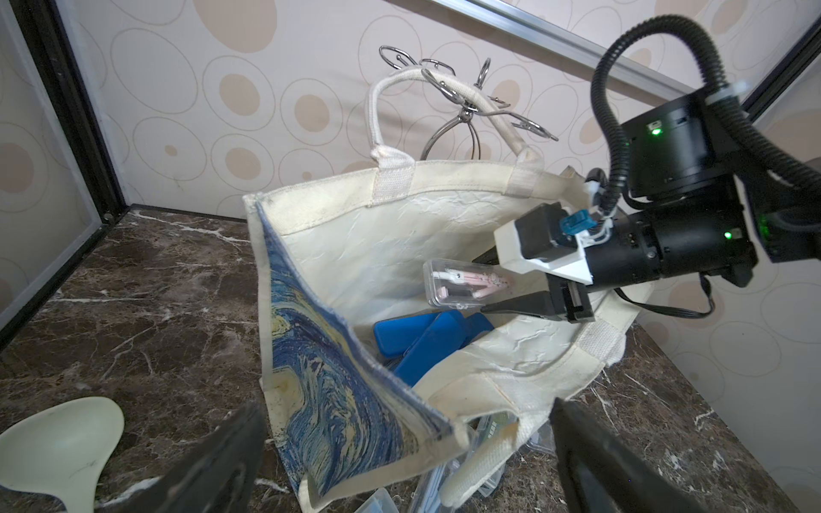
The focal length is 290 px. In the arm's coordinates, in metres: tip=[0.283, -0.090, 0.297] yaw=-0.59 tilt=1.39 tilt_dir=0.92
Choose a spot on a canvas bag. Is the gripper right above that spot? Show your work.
Canvas bag: at (400, 231)
Spot straight below the gripper: below the picture
Error right in the picture ≈ 0.011 m
Error up in the picture ≈ 0.193 m
Picture right, in the arm's axes = (cos(yaw), sin(yaw)) = (cos(-0.59), sin(-0.59)) = (0.831, -0.556)
Picture up, in the arm's axes = (-sin(yaw), cos(yaw)) = (0.556, 0.831)
Move = error right · picture right + error up · picture up = 0.011 · (0.831, -0.556) + 0.193 · (0.556, 0.831) = (0.116, 0.154) m
Target = tip + move = (0.283, -0.090) + (0.116, 0.154) = (0.399, 0.064) m
Distance to move = √(0.116² + 0.154²) = 0.193 m
Lined up (within 0.02 m)? 0.193 ≥ 0.02, so no
